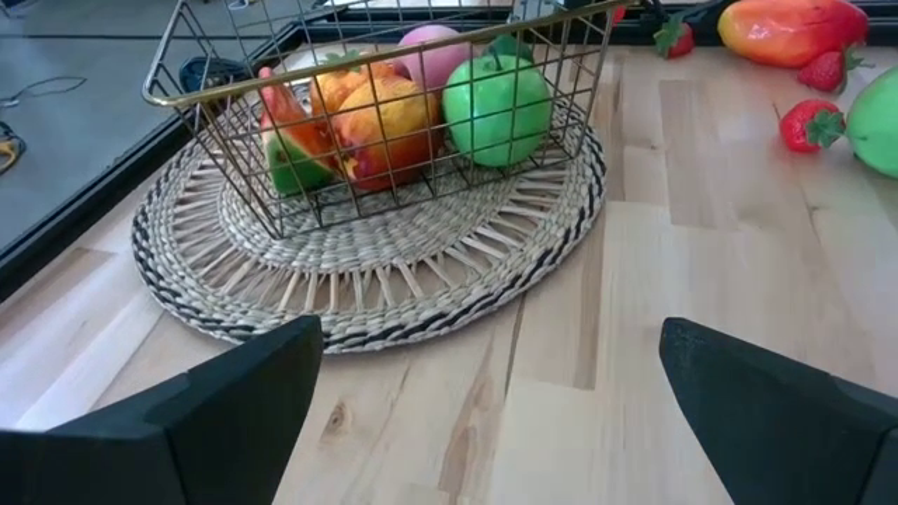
Q1. From the camera's spot, on which side of the green apple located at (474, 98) should I tell someone to look for the small red strawberry located at (811, 124), left or right?
A1. Right

Q2. A tray lid slides in from the camera's right side. Which is hidden first: the green apple or the small red strawberry located at (811, 124)?
A2. The small red strawberry

